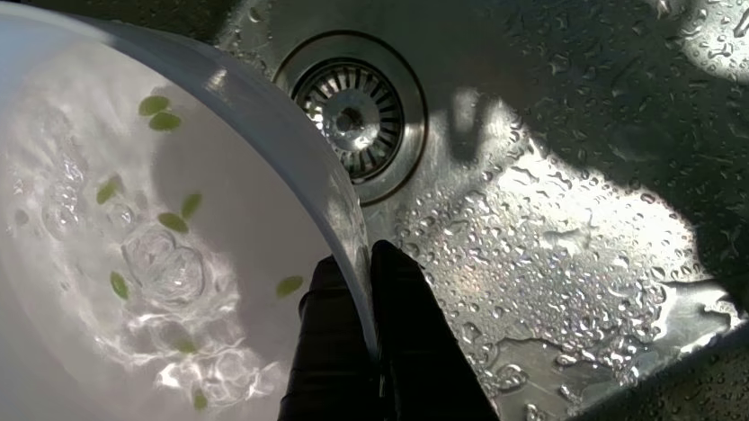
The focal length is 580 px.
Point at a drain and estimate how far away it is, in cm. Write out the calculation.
Location: (344, 77)
Edges: (315, 37), (410, 172)
Size in the image = sqrt((410 - 315)^2 + (172 - 37)^2) = 165 px
True size: about 10.5 cm
Depth = focal length * true size / size in the image = 580 * 10.5 / 165 = 36.9 cm
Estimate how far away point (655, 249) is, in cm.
34.8
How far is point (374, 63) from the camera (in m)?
0.365
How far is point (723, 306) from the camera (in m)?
0.347
